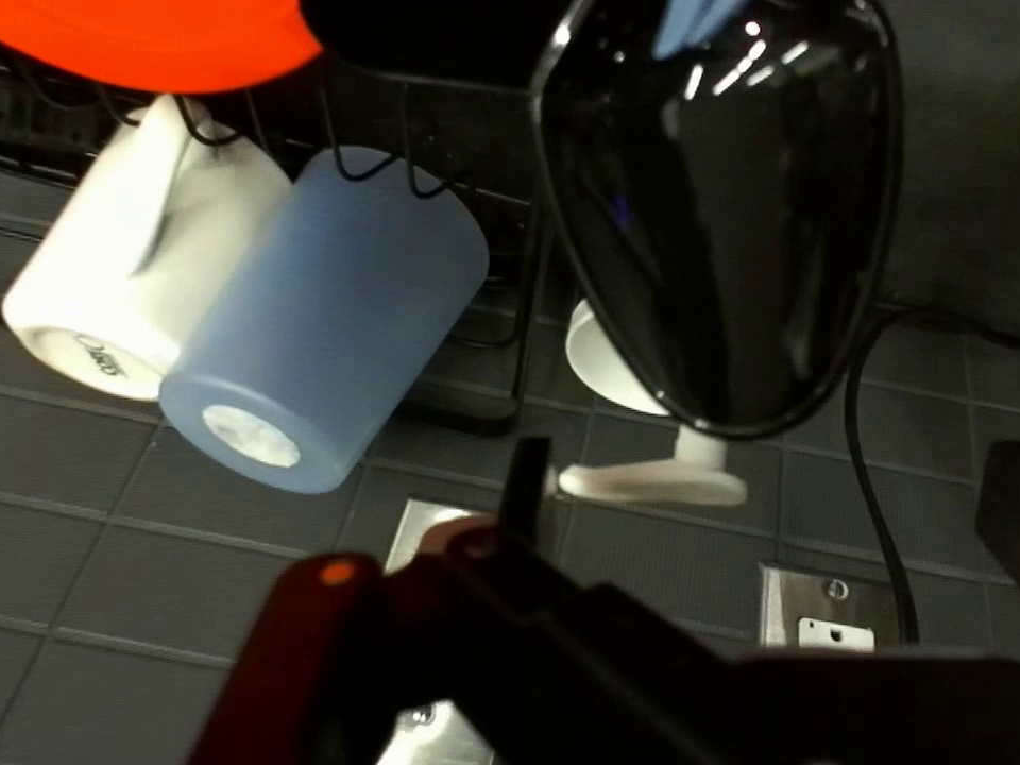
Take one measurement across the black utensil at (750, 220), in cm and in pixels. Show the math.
True size ≈ 4.9 cm
Opposite edges: (556, 220), (894, 220)
Apparent size = 894 - 556 = 338 px
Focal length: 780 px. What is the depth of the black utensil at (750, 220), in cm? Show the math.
Depth = focal length × true size / apparent size = 780 × 4.9 / 338 = 11.3 cm
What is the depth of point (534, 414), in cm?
37.4
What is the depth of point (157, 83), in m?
0.24
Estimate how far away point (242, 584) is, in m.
0.32
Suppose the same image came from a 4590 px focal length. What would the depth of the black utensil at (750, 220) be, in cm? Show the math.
Depth = focal length × true size / apparent size = 4590 × 4.9 / 338 = 66.5 cm
